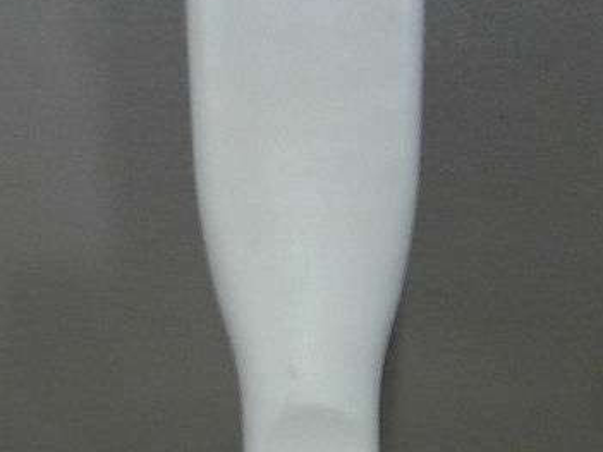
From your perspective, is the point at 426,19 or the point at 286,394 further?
the point at 426,19

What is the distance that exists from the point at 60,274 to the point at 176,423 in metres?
0.049

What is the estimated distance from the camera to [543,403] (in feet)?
0.657

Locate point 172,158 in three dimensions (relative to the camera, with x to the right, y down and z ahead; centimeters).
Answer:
(-3.2, -1.7, 19.6)

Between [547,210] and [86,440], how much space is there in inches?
5.15

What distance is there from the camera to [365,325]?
0.155 metres

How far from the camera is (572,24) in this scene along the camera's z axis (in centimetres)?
19.0

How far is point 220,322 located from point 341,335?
0.183 feet

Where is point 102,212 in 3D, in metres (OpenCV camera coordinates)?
(-0.050, -0.004, 0.198)

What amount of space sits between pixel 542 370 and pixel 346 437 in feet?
0.236

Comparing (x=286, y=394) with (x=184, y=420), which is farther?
(x=184, y=420)

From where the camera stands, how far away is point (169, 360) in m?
0.202

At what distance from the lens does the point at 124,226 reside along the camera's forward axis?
7.82 inches

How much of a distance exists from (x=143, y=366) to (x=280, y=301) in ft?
0.219

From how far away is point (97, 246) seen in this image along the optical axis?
19.9cm

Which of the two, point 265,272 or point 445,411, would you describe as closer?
point 265,272

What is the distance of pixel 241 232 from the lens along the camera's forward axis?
0.153 metres

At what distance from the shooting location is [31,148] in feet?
0.646

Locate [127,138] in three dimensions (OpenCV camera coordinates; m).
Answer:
(-0.043, -0.022, 0.196)

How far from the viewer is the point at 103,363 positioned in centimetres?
20.3
